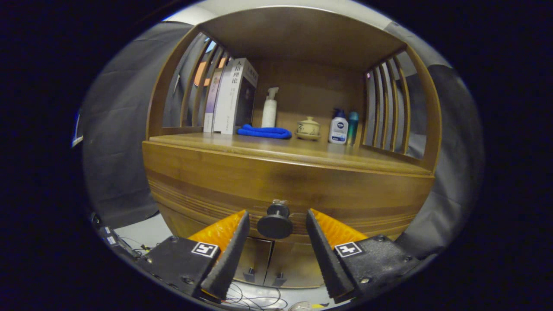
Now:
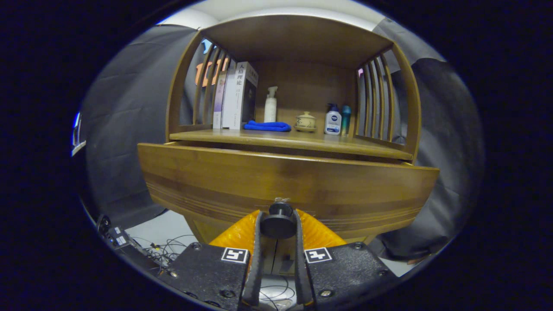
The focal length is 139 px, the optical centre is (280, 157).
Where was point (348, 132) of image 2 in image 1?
[355, 141]
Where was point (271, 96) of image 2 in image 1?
[271, 97]
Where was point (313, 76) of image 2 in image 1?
[318, 78]
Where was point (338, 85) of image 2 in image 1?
[345, 89]
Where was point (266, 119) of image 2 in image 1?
[264, 124]
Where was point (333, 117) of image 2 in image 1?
[339, 124]
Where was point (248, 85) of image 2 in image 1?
[245, 85]
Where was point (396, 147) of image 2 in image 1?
[412, 161]
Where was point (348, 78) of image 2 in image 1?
[356, 81]
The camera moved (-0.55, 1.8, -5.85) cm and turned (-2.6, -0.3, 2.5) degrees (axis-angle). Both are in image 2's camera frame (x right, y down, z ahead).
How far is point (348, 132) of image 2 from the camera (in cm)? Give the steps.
Match in image 1: (355, 141)
Lens distortion: too large to triangulate
Estimated depth ~ 50.7 cm
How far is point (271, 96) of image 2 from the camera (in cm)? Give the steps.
Match in image 1: (271, 97)
Lens distortion: too large to triangulate
Estimated depth ~ 47.7 cm
